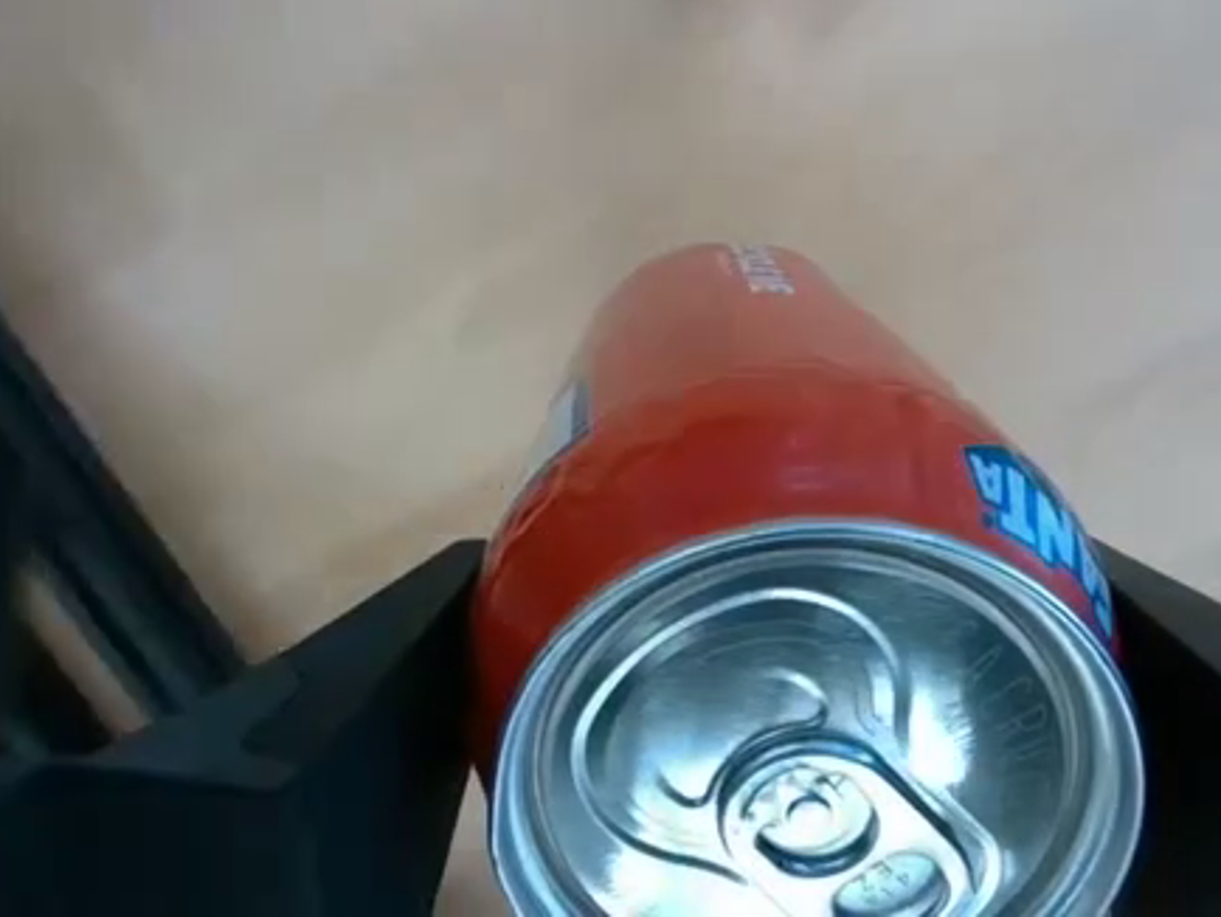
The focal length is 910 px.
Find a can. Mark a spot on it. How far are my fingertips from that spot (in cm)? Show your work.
Where the fingertips would meet: pixel (731, 580), depth: about 11.0 cm
Can: pixel (803, 710), depth: about 7.5 cm
Ahead = object depth - fingertip depth = 7.5 - 11.0 = -3.5 cm
Right of the fingertips: about 0.3 cm
Down from the fingertips: about 0.5 cm
Distance = sqrt(ahead^2 + right^2 + down^2) = sqrt((-3.5)^2 + 0.3^2 + 0.5^2) = 3.5 cm
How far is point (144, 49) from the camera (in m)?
0.208
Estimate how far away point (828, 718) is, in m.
0.075
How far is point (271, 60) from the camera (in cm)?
20.6
